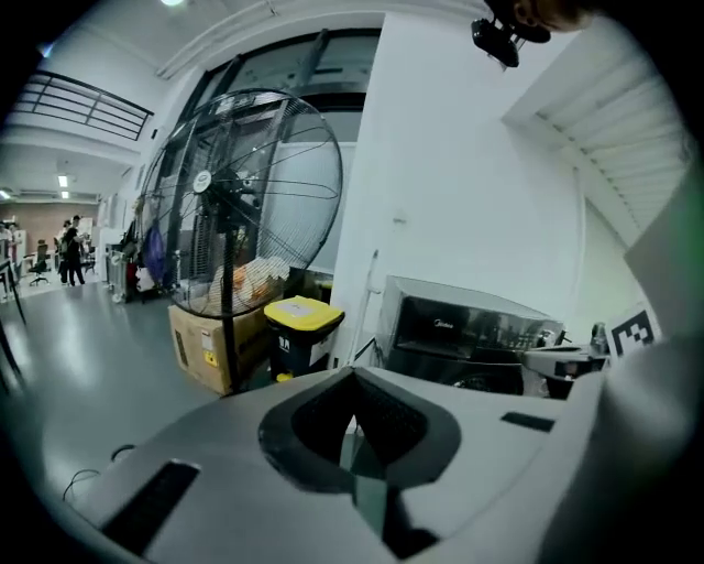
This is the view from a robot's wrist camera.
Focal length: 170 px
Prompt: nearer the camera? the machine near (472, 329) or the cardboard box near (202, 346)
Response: The machine

